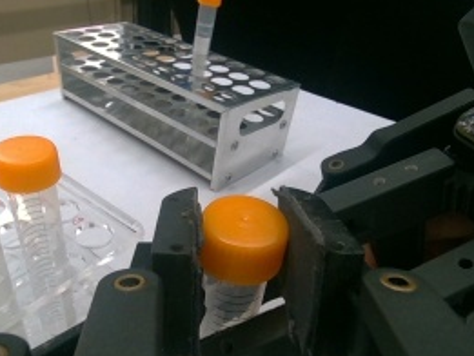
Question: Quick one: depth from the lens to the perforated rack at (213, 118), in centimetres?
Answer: 32.0 cm, roughly.

